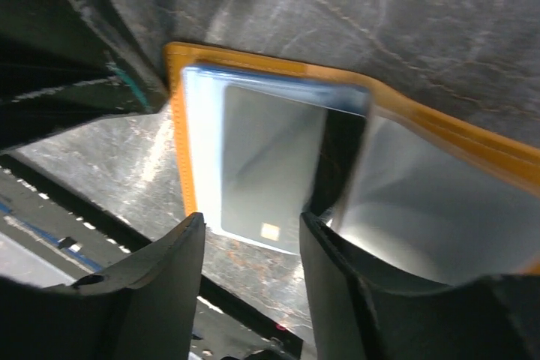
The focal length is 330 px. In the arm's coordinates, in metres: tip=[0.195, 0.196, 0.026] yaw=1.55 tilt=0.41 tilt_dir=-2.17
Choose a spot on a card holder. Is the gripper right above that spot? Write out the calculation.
Card holder: pixel (533, 172)
Spot straight below the gripper: (263, 198)
Gap right in the picture ≈ 0.098 m
Gap up in the picture ≈ 0.039 m
Picture right, in the arm's axes = (cos(yaw), sin(yaw)) = (cos(1.55), sin(1.55)) = (0.021, 1.000)
Picture up, in the arm's axes = (-sin(yaw), cos(yaw)) = (-1.000, 0.021)
Move = gap right * picture right + gap up * picture up = 0.098 * (0.021, 1.000) + 0.039 * (-1.000, 0.021) = (-0.037, 0.099) m
Goal = tip + move = (0.195, 0.196) + (-0.037, 0.099) = (0.158, 0.295) m
Distance to move = sqrt((-0.037)^2 + 0.099^2) = 0.106 m
Lined up (within 0.02 m)? 0.106 >= 0.02, so no
